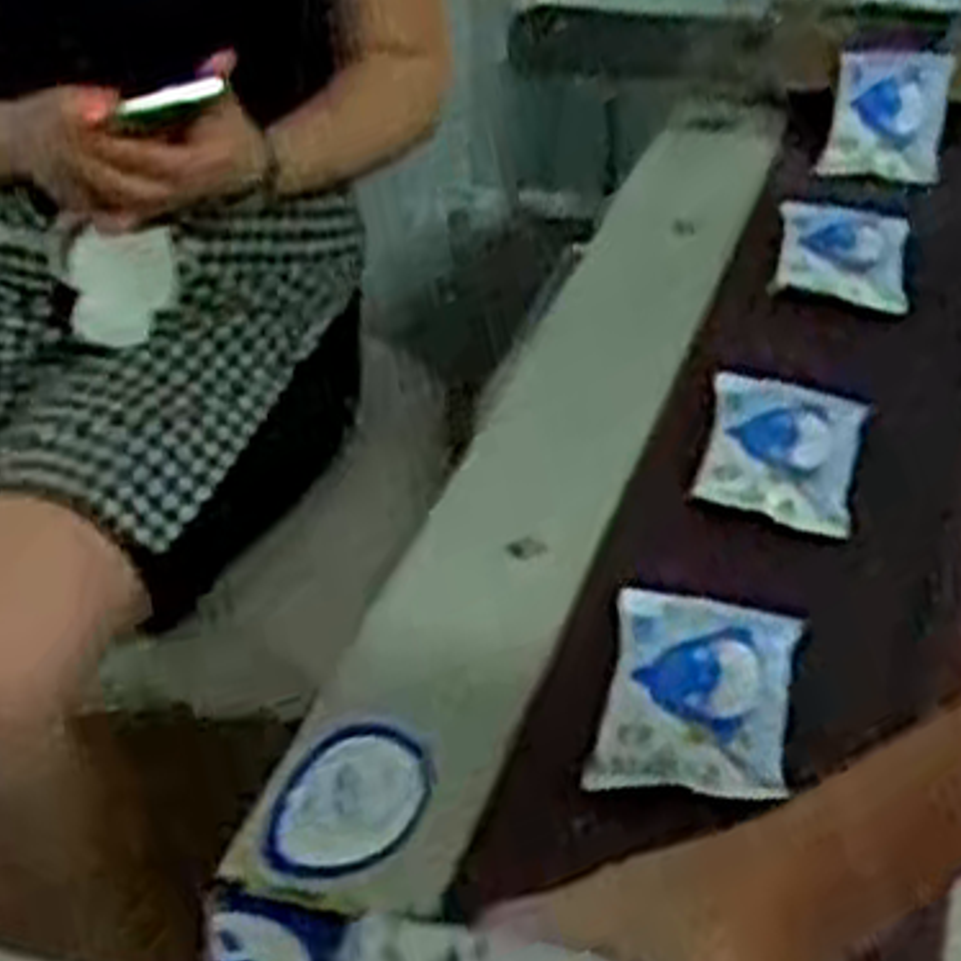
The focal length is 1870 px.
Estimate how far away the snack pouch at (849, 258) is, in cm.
125.1
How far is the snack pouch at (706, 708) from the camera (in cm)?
86.1
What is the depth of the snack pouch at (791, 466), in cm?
104.1
